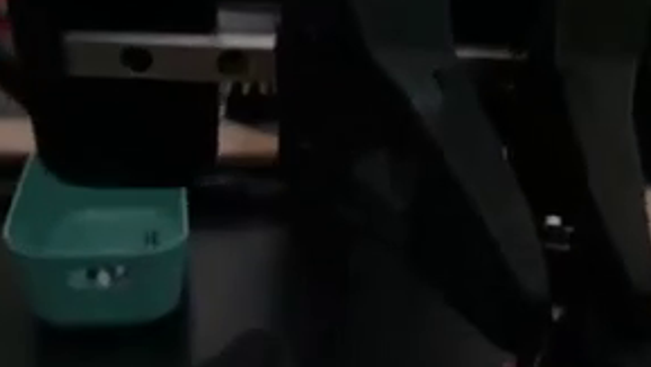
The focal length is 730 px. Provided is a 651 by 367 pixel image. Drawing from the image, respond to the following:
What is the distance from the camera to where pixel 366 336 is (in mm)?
445

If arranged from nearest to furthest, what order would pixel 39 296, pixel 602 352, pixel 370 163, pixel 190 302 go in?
pixel 602 352 → pixel 370 163 → pixel 39 296 → pixel 190 302

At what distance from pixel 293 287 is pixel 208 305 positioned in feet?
0.19

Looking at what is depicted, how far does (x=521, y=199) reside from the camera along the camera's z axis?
0.11 meters

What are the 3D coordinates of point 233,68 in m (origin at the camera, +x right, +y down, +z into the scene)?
(-0.020, -0.025, 0.161)

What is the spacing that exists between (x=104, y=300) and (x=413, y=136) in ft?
1.11

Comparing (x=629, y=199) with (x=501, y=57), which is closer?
(x=629, y=199)

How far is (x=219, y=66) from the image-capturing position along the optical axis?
0.16 metres

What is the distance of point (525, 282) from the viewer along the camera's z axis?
10.2cm

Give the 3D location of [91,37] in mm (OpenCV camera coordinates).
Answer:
(-49, -31, 157)

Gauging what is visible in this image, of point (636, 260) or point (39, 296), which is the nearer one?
point (636, 260)

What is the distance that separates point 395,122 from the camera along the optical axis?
130mm

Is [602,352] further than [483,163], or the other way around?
[483,163]

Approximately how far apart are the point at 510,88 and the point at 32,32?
3.97 inches

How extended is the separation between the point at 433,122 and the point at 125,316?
351 millimetres

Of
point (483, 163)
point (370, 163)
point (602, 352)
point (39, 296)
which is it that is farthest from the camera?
point (39, 296)

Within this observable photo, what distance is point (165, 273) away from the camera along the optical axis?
0.43 meters

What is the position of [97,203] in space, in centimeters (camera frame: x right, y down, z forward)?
(-16.8, 1.6, 54.2)

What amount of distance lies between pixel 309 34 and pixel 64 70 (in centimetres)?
5.6

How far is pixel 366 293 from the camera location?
487 millimetres

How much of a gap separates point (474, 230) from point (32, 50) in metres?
0.10

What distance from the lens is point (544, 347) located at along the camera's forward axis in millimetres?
102

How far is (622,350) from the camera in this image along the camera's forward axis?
0.303 feet
